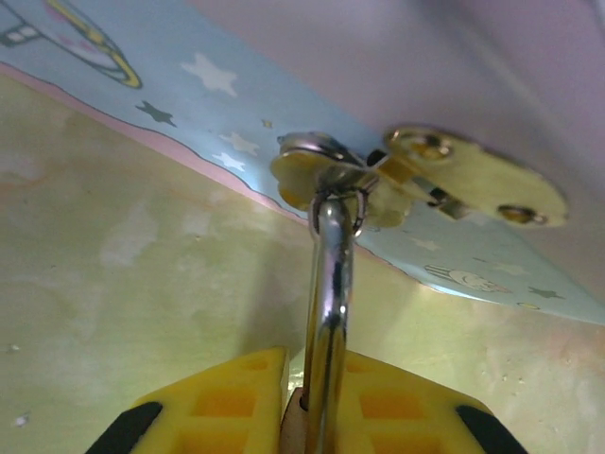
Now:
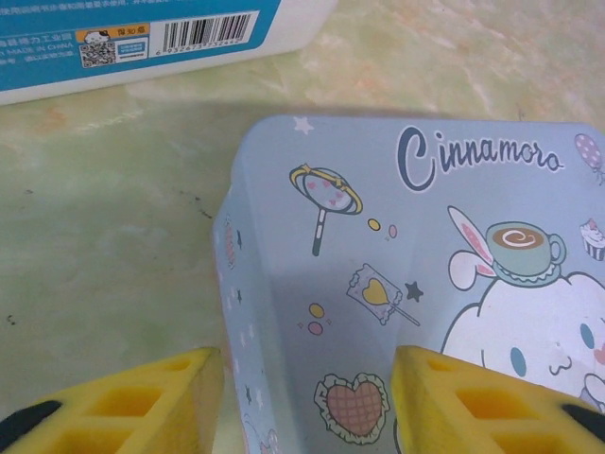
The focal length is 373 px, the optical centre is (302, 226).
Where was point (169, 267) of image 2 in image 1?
out of view
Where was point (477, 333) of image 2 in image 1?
out of view
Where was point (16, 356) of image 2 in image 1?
out of view
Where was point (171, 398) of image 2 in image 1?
on the gripper
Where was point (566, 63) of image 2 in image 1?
out of view
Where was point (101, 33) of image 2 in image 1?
out of view
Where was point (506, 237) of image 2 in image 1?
out of view
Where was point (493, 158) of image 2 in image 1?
out of view
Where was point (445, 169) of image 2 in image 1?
out of view
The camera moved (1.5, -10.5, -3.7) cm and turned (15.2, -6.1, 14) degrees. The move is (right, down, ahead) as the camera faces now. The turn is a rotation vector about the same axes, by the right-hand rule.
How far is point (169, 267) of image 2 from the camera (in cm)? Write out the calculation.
Same point in image 1: out of view, so can't triangulate
Estimated depth ≈ 15.2 cm
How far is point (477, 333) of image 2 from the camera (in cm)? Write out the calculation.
Same point in image 1: out of view, so can't triangulate
Estimated depth ≈ 10.5 cm
